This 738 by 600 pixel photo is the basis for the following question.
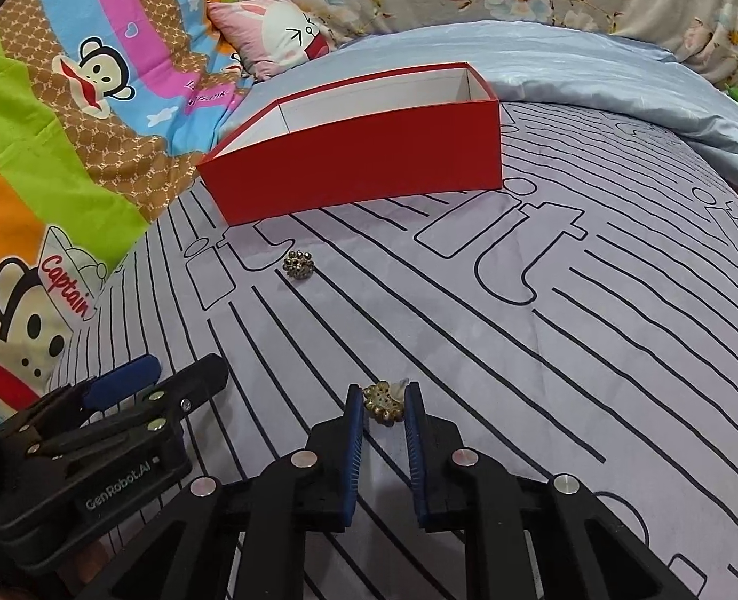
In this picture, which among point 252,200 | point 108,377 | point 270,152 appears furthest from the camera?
point 252,200

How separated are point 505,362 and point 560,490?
0.247ft

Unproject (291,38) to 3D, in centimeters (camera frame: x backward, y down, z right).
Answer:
(-75.2, -79.7, -24.5)

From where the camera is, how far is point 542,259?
159 millimetres

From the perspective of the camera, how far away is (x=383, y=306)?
16.6 cm

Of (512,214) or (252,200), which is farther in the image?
(252,200)

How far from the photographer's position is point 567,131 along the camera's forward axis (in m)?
0.253

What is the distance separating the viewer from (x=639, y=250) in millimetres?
143

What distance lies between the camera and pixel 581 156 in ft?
0.718

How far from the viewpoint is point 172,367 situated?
0.584ft

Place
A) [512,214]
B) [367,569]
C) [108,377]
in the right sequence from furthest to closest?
1. [512,214]
2. [108,377]
3. [367,569]

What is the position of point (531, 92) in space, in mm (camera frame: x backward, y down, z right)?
(-306, -255, 192)

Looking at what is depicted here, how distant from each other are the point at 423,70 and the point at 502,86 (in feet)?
0.342

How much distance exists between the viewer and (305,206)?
0.245 metres

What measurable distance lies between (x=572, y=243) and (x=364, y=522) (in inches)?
6.85

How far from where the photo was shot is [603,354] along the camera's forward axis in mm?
116

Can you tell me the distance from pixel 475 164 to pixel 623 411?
17.0cm

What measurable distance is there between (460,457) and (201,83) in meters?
0.838

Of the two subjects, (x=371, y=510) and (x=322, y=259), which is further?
(x=322, y=259)

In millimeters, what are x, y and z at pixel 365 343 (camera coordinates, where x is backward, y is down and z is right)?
(-155, 20, -2)

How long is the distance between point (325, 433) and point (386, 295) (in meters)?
0.093

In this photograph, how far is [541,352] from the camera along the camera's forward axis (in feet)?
0.417

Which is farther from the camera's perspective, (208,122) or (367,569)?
(208,122)
